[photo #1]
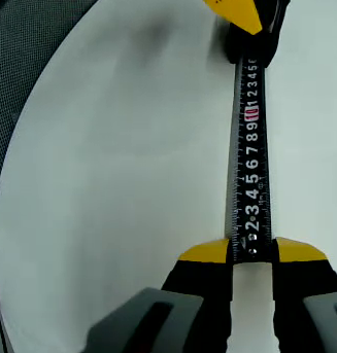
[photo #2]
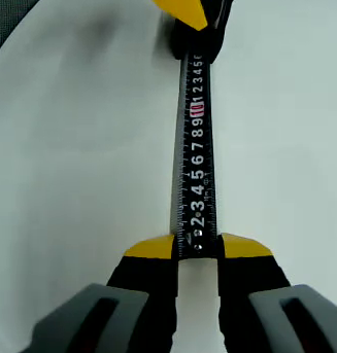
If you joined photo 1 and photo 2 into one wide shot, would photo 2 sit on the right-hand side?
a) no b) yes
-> b) yes
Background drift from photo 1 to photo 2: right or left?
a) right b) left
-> b) left
